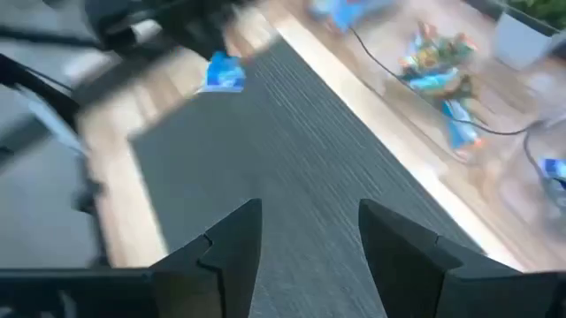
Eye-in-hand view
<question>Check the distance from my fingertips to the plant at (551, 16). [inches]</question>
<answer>Straight-line range from the fingertips to the plant at (551, 16): 16.8 in.</answer>
